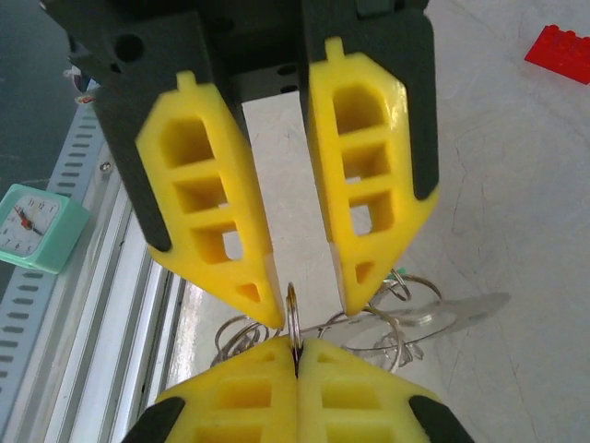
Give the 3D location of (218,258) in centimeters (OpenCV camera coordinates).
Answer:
(-1.8, 0.9, 9.2)

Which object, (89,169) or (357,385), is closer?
(357,385)

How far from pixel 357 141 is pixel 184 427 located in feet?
0.208

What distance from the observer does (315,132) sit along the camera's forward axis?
8.1 centimetres

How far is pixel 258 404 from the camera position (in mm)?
73

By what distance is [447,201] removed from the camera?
0.314 m

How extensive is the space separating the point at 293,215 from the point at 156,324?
0.469 feet

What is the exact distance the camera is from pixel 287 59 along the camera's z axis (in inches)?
4.19

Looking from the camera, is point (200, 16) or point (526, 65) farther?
point (526, 65)

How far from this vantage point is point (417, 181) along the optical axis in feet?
0.273

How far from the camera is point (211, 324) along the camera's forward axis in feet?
0.930

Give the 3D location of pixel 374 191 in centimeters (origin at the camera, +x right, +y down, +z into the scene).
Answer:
(1.9, -0.7, 8.4)

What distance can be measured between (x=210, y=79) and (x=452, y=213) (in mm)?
281

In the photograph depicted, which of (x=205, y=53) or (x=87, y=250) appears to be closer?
(x=205, y=53)

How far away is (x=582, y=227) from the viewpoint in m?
0.299

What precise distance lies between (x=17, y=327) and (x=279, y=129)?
27.9cm

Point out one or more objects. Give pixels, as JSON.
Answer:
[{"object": "keyring", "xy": [291, 311]}]

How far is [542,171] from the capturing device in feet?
1.052
